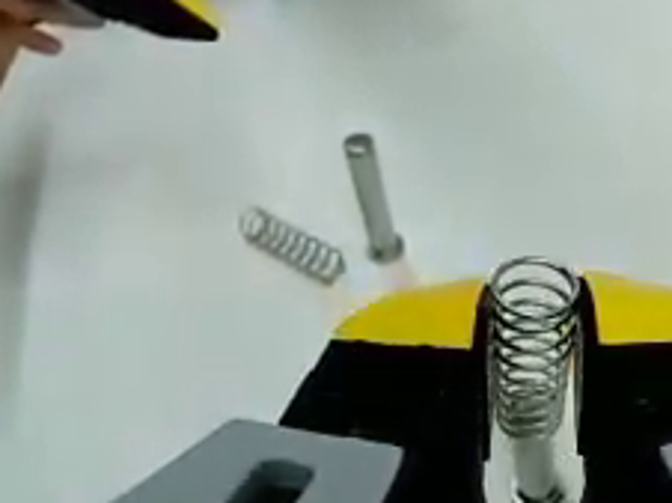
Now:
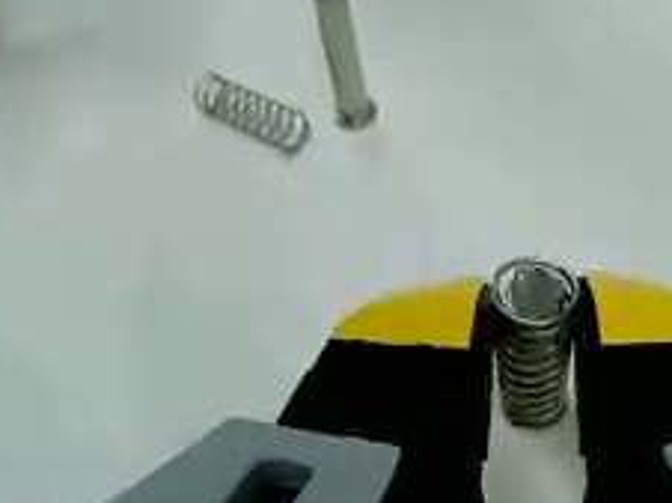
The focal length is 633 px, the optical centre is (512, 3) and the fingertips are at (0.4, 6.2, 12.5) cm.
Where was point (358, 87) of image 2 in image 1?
[387, 226]
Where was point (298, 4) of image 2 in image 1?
[332, 150]
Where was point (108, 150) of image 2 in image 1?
[157, 271]
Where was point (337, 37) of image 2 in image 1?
[368, 185]
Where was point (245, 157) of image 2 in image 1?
[286, 285]
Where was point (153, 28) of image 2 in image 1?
[197, 154]
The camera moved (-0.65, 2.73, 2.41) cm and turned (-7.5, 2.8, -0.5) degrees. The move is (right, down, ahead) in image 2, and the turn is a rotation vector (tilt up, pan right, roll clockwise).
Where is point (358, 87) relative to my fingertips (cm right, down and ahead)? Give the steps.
In image 1: (387, 226)
Lens distortion: too large to triangulate
Depth ≈ 21.7 cm
Right of the camera ≈ -5.4 cm
Down from the camera ≈ 3.0 cm
Offset = (right, down, depth) - fingertips = (-5.4, 3.0, 21.7) - (0.4, 6.2, 12.5) = (-5.8, -3.2, 9.2) cm
Would closing now pinch that exact spot? no
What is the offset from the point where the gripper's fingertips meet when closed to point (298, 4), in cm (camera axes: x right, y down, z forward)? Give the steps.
In image 1: (332, 150)
Lens distortion: too large to triangulate
Depth ≈ 29.8 cm
Right of the camera ≈ -10.5 cm
Down from the camera ≈ 0.0 cm
Offset = (right, down, depth) - fingertips = (-10.5, 0.0, 29.8) - (0.4, 6.2, 12.5) = (-10.9, -6.2, 17.3) cm
Would closing now pinch that exact spot? no
